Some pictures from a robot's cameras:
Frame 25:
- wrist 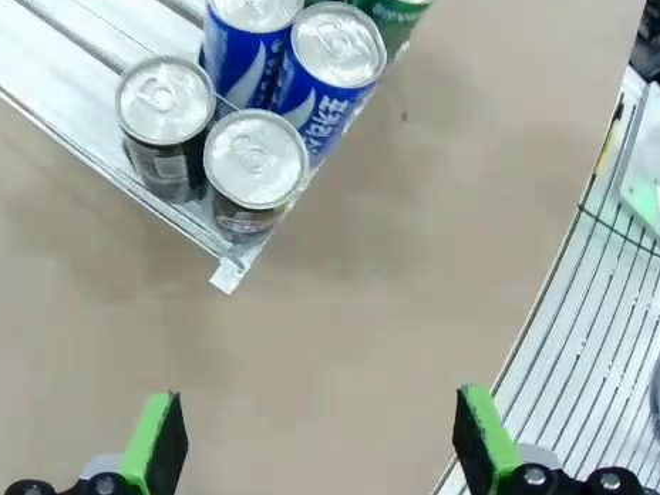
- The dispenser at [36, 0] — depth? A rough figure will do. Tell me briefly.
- 35 cm or so.
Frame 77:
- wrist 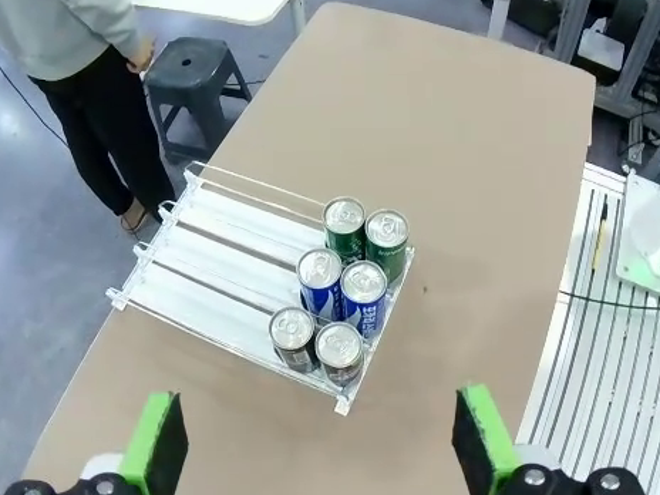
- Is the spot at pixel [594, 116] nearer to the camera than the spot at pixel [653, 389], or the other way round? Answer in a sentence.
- The spot at pixel [653, 389] is nearer the lens.
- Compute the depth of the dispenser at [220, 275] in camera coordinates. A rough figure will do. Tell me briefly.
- About 73 cm from the camera.
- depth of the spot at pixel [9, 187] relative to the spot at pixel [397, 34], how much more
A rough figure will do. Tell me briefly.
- Estimated 102 cm.
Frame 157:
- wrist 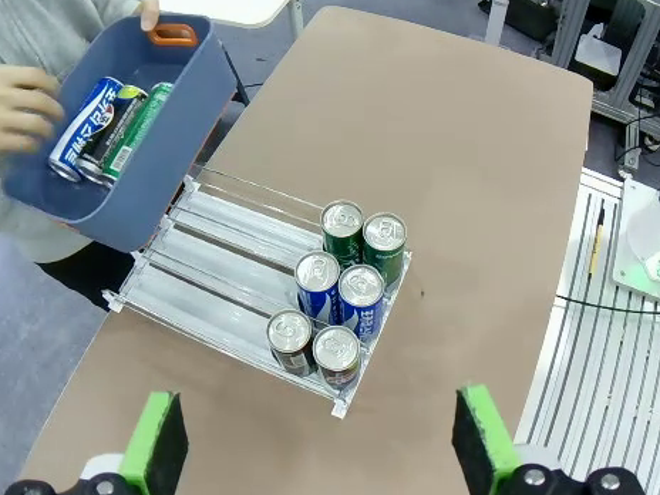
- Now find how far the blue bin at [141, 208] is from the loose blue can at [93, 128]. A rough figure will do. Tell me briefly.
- Looks like 13 cm.
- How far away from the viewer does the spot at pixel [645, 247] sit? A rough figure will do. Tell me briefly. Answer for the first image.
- Depth: 65 cm.
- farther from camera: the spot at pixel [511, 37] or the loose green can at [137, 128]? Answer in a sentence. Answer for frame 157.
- The spot at pixel [511, 37] is the farther one.
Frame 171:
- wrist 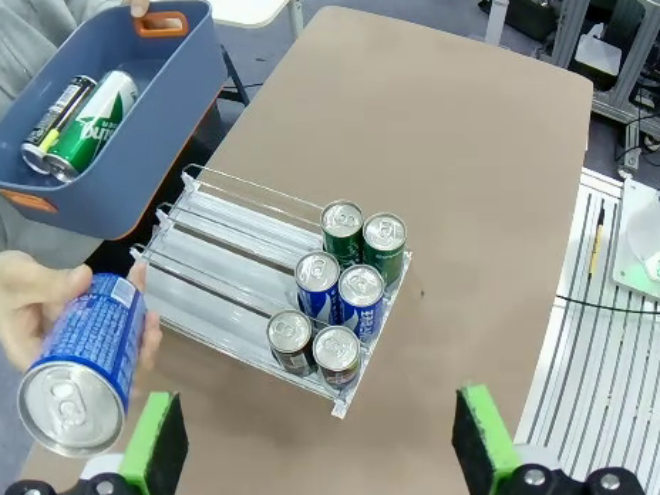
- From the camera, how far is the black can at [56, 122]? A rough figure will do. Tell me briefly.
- Roughly 50 cm from the viewpoint.
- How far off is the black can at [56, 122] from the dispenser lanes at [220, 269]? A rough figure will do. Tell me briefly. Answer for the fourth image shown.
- Around 33 cm, point to point.
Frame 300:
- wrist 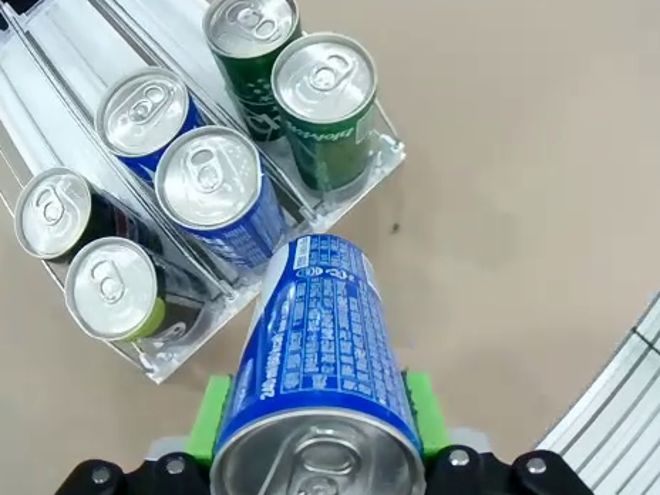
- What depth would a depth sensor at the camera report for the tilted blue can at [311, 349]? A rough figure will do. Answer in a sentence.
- That's 12 cm.
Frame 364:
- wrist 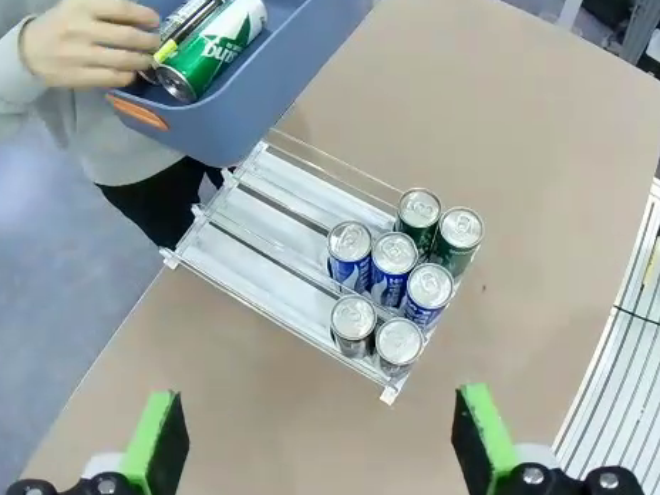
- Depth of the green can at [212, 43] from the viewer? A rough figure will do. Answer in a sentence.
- It's 48 cm away.
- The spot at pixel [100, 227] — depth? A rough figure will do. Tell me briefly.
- 177 cm or so.
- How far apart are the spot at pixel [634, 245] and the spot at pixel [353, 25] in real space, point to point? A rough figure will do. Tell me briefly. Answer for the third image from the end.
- roughly 71 cm
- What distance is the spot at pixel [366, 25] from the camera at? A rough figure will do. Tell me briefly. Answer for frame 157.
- Depth: 99 cm.
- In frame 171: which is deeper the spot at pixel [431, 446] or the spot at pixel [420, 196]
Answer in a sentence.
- My answer is the spot at pixel [420, 196].
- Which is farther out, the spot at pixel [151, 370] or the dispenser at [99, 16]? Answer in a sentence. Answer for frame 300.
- The dispenser at [99, 16] is further away.
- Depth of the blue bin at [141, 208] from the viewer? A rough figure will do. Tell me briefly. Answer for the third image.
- 54 cm from the camera.
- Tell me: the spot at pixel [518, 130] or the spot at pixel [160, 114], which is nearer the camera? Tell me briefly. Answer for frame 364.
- The spot at pixel [160, 114], I think.
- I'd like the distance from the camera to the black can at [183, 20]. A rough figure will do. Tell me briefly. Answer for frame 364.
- Looks like 49 cm.
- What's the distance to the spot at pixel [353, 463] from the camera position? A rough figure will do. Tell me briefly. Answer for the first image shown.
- Roughly 36 cm.
